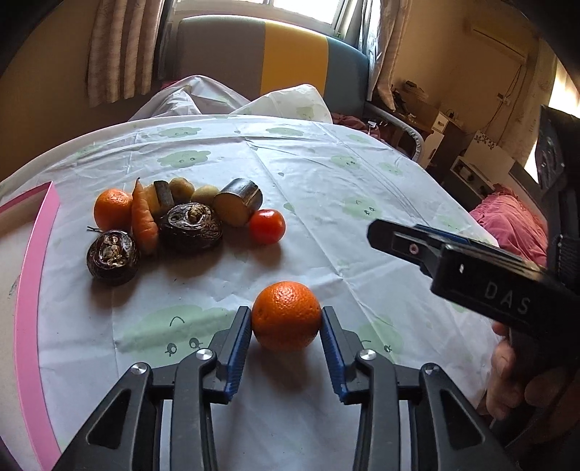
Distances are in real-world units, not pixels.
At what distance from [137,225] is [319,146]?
306 millimetres

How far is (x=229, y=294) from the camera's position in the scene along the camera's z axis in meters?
0.142

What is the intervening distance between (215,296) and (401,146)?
5.285 ft

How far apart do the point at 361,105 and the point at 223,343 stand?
1508 mm

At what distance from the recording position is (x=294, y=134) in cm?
35.4

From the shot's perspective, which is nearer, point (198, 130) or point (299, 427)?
point (299, 427)

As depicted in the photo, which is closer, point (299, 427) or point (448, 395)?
point (448, 395)

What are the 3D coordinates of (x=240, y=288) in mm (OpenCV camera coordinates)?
(-30, 24, 147)

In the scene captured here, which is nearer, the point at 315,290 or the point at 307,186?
the point at 315,290

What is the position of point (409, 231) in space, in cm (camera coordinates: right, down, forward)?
(7.1, -1.2, 11.3)

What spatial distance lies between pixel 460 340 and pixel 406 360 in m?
0.080

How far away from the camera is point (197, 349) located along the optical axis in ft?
0.372

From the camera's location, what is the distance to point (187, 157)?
0.790 feet

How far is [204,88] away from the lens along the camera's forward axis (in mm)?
526

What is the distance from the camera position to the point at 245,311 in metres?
0.112

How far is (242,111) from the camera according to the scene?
49.4 cm

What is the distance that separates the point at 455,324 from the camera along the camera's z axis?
0.533 feet
